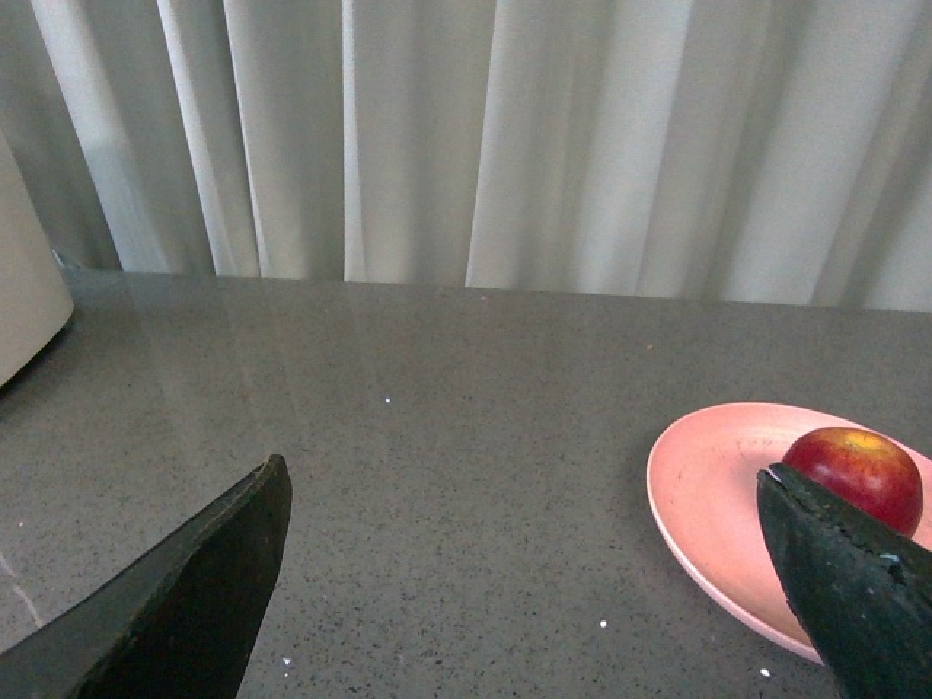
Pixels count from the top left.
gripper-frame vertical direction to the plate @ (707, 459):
down
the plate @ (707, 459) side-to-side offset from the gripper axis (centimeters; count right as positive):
18.1
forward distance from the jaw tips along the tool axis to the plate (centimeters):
27.5
